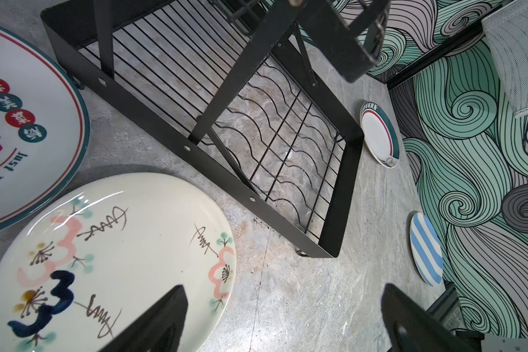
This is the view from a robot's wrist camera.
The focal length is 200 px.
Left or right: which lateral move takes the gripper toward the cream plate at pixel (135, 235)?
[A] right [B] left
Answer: B
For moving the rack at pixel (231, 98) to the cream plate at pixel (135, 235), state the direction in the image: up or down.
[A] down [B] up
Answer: A
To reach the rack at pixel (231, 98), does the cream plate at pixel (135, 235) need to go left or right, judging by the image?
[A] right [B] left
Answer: A
